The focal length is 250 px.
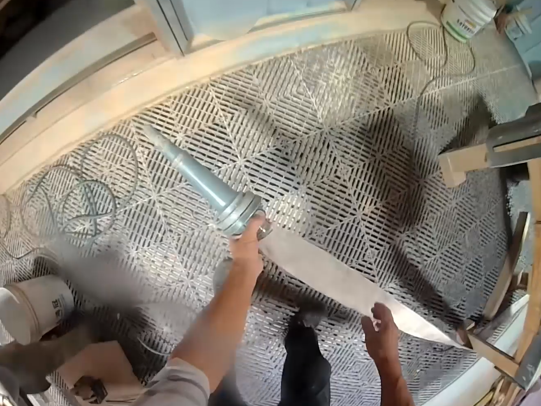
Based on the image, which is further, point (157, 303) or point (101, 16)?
point (157, 303)

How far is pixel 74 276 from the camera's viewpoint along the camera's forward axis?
0.952 meters

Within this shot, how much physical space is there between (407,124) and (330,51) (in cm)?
51.7

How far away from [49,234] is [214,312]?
1185mm

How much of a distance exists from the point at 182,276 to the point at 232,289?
710mm

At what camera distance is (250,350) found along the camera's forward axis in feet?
3.306

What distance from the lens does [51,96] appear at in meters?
0.791

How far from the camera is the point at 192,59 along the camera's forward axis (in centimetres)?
96.7

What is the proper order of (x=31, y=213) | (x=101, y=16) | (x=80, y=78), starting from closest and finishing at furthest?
(x=101, y=16), (x=80, y=78), (x=31, y=213)

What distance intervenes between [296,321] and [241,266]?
2.196ft

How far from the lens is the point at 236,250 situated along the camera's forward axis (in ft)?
1.581

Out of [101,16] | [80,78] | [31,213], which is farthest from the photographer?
[31,213]

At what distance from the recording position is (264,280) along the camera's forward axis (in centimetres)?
103.3

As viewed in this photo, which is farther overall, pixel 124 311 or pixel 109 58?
pixel 124 311

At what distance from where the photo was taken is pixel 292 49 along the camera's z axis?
1.020 m

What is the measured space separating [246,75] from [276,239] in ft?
2.613

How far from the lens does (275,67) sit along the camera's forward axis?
3.367 ft

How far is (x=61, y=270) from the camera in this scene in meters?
0.937

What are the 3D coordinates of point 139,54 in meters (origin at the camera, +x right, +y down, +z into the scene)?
(-0.646, -0.761, 0.995)

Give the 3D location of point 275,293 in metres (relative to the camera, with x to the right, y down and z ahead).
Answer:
(0.031, 0.388, 1.036)

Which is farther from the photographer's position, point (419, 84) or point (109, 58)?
point (419, 84)

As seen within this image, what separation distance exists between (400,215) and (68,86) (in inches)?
66.80

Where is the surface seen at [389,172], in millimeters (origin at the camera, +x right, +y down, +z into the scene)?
(555, -131, 1068)
